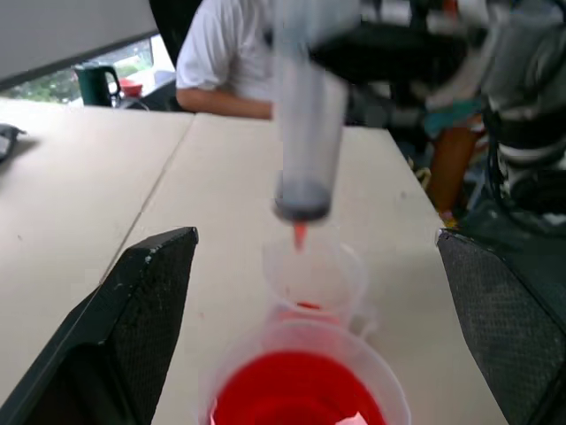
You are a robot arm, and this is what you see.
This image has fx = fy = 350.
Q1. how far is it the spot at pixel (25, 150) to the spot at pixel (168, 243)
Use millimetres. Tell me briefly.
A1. Straight line: 540 millimeters.

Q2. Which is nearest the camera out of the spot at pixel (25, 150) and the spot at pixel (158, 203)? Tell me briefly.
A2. Looks like the spot at pixel (158, 203).

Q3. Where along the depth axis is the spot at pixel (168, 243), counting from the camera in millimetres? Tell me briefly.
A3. Looks like 81 millimeters.

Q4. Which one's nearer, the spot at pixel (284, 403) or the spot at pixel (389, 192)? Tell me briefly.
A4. Looks like the spot at pixel (284, 403).

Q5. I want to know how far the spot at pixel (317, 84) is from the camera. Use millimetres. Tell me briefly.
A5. Somewhere near 185 millimeters.

